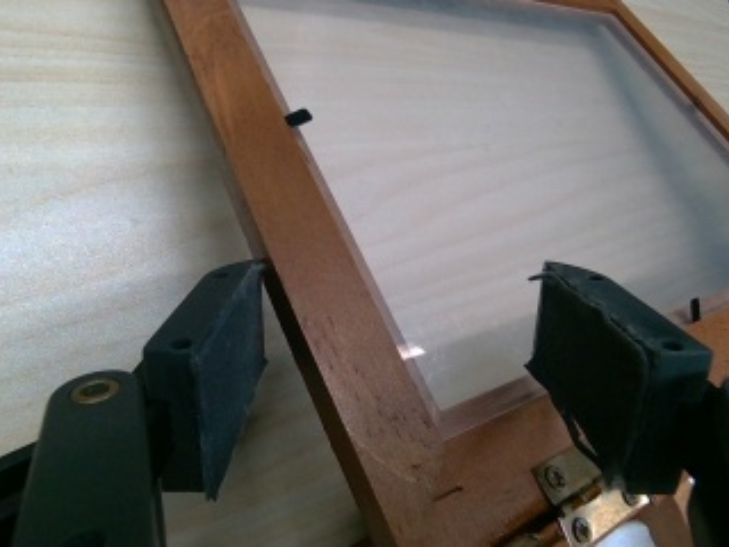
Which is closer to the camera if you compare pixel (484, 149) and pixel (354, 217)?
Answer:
pixel (354, 217)
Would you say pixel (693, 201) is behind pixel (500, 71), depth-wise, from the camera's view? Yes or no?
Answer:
yes
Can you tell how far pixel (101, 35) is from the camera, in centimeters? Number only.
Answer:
13.8
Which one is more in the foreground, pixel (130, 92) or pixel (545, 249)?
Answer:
pixel (130, 92)
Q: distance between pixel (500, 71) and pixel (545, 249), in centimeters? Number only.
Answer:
9.0
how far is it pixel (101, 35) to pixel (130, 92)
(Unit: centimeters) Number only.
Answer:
2.0
